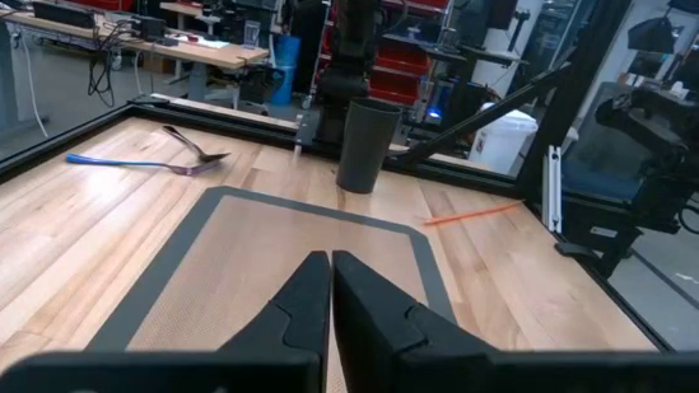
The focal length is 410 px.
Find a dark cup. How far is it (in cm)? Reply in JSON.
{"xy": [366, 143], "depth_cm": 60.1}
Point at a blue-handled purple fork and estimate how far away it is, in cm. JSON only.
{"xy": [139, 163], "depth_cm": 57.8}
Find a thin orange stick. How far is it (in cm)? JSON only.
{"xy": [474, 214], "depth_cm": 65.4}
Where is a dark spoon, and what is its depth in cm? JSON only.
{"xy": [194, 146], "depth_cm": 66.6}
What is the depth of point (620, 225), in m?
0.741
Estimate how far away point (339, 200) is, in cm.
59.7
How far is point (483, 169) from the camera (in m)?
0.806
